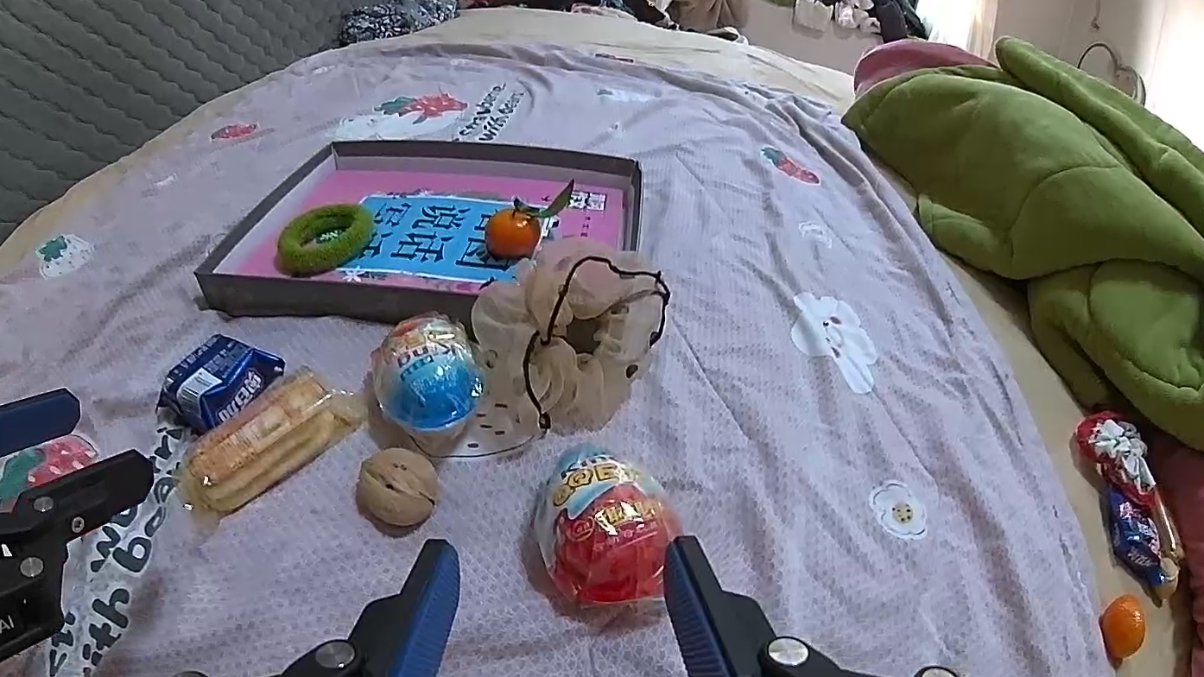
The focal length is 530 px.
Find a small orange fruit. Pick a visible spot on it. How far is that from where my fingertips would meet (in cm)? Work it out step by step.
Where the fingertips would meet: pixel (569, 561), depth ≈ 12.9 cm
Small orange fruit: pixel (510, 237), depth ≈ 34.7 cm
Ahead = object depth − fingertip depth = 34.7 − 12.9 = 21.8 cm
Right of the fingertips ≈ -3.9 cm
Down from the fingertips ≈ -15.7 cm
Straight-line distance = √(ahead² + right² + down²) = √(21.8² + (-3.9)² + (-15.7)²) = 27.1 cm
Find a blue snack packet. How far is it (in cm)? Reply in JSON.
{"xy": [222, 374], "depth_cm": 24.7}
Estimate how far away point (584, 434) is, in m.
0.260
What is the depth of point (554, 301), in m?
0.237
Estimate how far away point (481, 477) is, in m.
0.239
